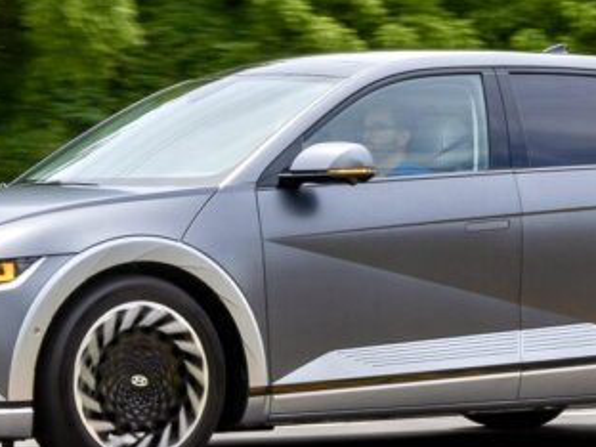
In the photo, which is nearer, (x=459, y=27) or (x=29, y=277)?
(x=29, y=277)

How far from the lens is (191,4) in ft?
80.3

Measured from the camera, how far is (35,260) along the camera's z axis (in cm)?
871

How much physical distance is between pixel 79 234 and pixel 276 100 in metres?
1.38

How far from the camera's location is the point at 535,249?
390 inches

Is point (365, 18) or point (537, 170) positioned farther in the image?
point (365, 18)

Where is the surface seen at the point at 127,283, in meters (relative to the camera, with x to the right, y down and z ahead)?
(-0.63, 0.22, 8.91)

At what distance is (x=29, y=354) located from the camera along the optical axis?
8.69 metres

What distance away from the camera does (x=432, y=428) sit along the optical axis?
1175 centimetres

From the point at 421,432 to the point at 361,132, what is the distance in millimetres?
2268

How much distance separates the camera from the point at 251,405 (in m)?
9.16

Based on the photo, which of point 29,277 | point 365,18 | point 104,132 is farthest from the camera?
point 365,18

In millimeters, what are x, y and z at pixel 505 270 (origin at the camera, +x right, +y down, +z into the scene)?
(843, 190, 9810)

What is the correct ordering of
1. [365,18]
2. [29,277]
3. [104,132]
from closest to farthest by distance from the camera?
1. [29,277]
2. [104,132]
3. [365,18]

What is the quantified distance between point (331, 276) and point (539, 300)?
1033 millimetres

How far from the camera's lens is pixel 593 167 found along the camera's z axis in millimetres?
10256

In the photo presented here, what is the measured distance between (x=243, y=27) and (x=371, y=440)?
14.0m

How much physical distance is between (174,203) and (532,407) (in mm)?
1873

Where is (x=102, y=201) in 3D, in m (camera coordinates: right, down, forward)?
(-0.73, -0.08, 9.03)

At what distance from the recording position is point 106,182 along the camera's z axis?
31.7 feet

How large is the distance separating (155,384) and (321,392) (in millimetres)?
726

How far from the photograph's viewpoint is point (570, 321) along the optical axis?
394 inches
